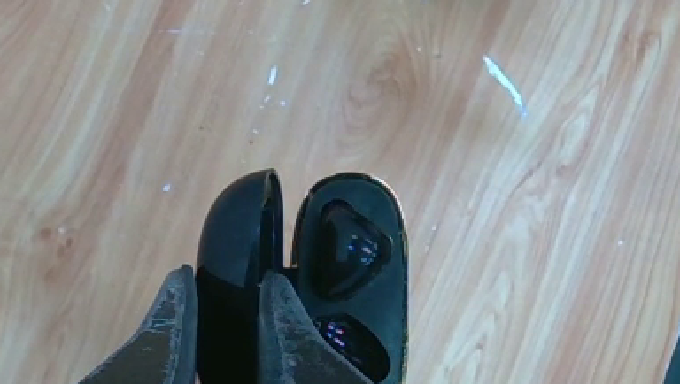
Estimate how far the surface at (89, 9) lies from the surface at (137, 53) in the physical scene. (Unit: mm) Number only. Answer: 31
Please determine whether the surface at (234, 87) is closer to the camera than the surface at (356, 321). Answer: no
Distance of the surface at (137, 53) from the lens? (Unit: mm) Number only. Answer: 347
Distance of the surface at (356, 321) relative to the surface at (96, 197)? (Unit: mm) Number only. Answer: 219
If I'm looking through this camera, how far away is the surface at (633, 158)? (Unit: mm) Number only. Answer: 367
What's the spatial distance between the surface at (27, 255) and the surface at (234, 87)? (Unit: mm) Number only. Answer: 122
